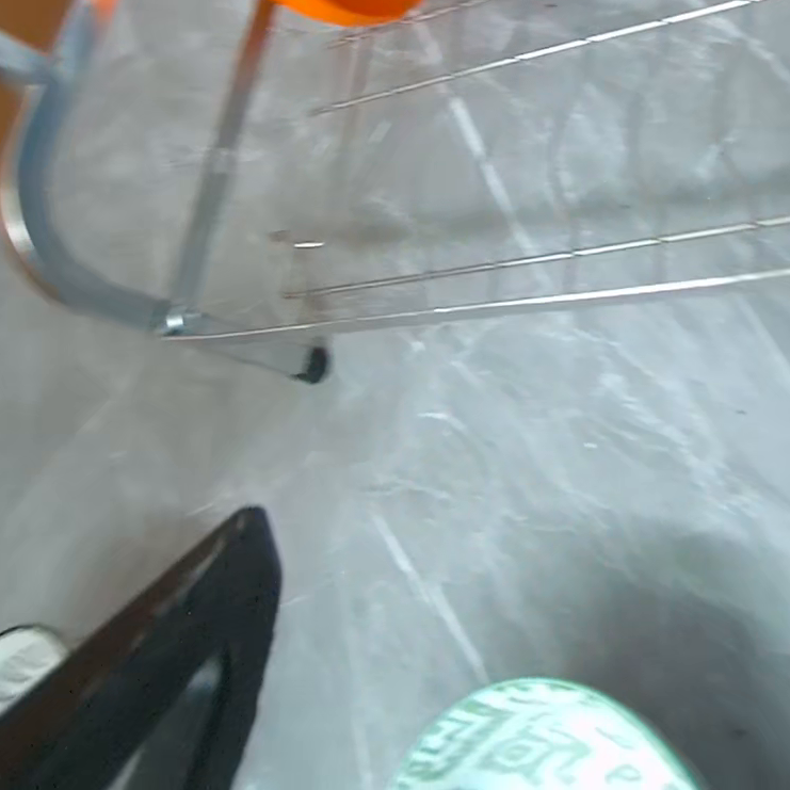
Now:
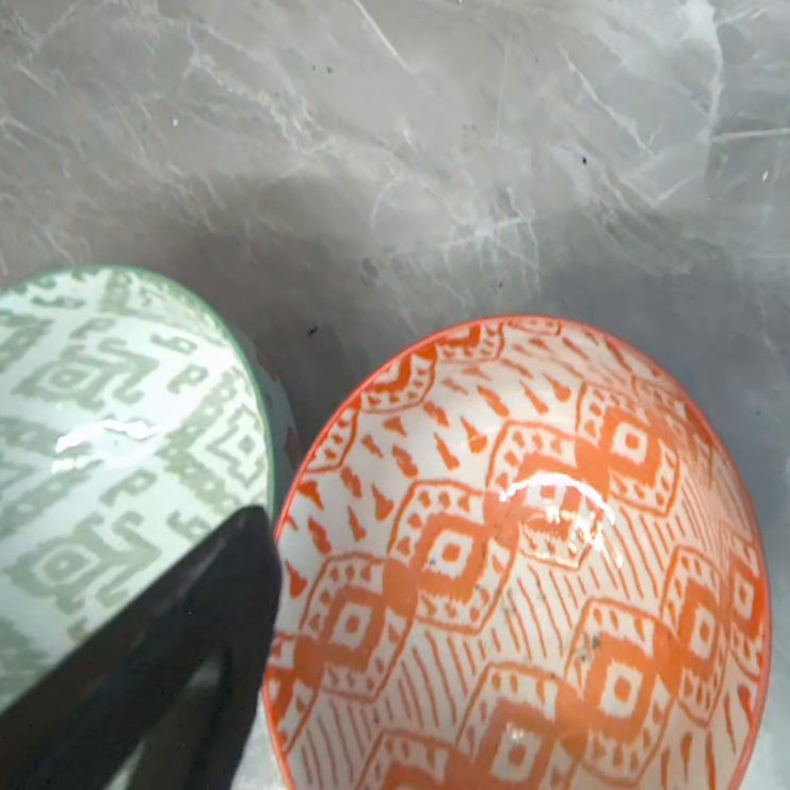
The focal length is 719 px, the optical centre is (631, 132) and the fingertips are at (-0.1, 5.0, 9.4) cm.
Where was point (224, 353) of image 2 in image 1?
[666, 769]
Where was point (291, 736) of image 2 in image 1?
out of view
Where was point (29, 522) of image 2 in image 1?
out of view
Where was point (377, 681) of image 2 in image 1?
out of view
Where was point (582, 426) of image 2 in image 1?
out of view
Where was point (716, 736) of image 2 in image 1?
out of view
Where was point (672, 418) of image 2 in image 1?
out of view
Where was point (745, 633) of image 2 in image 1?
out of view
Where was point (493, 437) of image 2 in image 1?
out of view
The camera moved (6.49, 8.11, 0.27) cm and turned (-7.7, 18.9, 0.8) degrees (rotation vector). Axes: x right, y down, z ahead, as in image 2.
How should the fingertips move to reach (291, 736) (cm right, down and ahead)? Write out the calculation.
Same point in image 1: out of view, so can't triangulate
Depth ≈ 15.8 cm
Right of the camera ≈ -7.5 cm
Down from the camera ≈ 12.5 cm
Offset = (right, down, depth) − fingertips = (-7.5, 12.5, 15.8) − (-0.1, 5.0, 9.4) = (-7.4, 7.5, 6.4) cm
Between the fingers? no
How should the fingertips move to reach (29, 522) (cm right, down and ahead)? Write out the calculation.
Same point in image 1: out of view, so can't triangulate
Depth ≈ 21.4 cm
Right of the camera ≈ -17.9 cm
Down from the camera ≈ 10.9 cm
Offset = (right, down, depth) − fingertips = (-17.9, 10.9, 21.4) − (-0.1, 5.0, 9.4) = (-17.8, 5.9, 12.0) cm
Between the fingers? no
